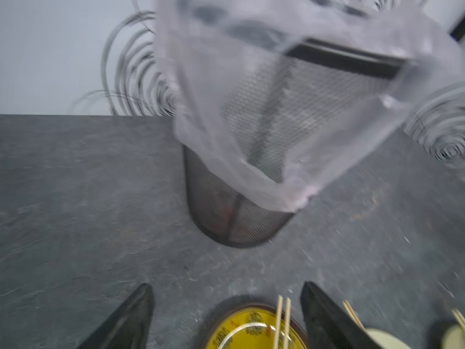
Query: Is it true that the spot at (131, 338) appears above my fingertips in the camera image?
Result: No.
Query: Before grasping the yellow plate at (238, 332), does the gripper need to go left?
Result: No
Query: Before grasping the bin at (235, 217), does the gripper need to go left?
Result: No
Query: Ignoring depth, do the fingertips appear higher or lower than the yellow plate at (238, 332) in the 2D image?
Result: In the 2D image, the fingertips appear higher than the yellow plate at (238, 332).
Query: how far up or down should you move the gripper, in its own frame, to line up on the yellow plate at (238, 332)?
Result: Move 17.3 cm down.
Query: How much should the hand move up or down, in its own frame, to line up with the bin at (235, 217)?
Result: Go 6.2 cm down.
